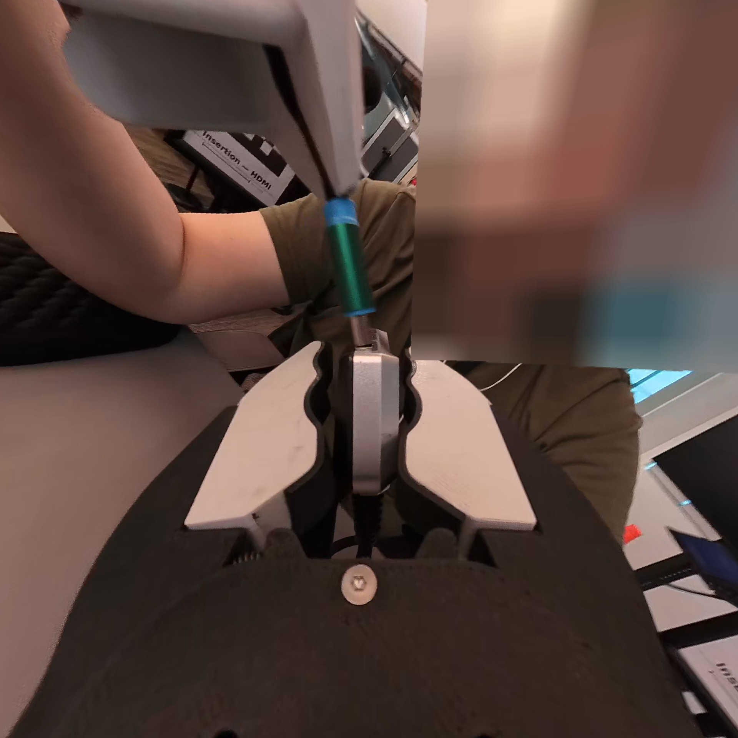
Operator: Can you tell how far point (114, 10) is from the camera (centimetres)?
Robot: 6
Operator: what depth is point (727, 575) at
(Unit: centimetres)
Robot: 105
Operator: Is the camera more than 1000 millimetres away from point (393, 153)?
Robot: Yes
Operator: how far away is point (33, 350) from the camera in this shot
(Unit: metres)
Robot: 0.22
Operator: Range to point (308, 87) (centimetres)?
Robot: 7
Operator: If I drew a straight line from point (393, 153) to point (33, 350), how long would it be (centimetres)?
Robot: 171
